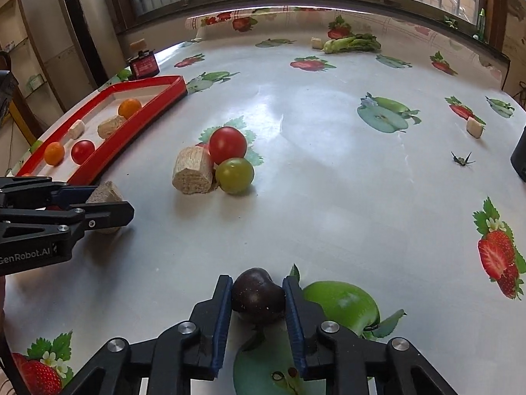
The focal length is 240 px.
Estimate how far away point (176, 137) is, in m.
0.233
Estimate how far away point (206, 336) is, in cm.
7.7
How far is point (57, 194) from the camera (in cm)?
13.9
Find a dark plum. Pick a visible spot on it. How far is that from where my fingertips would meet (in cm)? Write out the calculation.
Where the fingertips would meet: at (257, 286), depth ≈ 12.9 cm
Dark plum: at (258, 295), depth ≈ 11.1 cm
Forward = object depth − fingertip depth = 11.1 − 12.9 = -1.8 cm
Right of the fingertips ≈ 0.0 cm
Down from the fingertips ≈ -0.1 cm
Distance = √(forward² + right² + down²) = √((-1.8)² + 0.0² + (-0.1)²) = 1.8 cm
